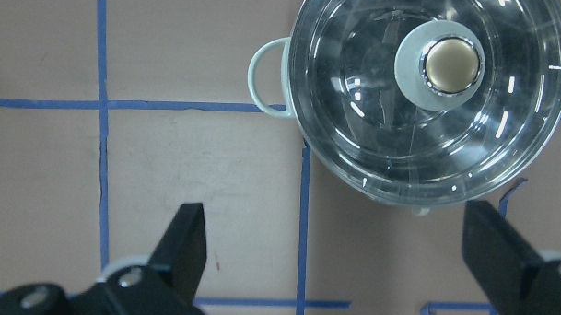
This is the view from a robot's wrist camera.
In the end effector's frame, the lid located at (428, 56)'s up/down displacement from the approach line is 0.05 m up.
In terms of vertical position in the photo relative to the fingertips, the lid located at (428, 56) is further up.
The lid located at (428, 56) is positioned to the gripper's right.
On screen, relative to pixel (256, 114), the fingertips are lower.
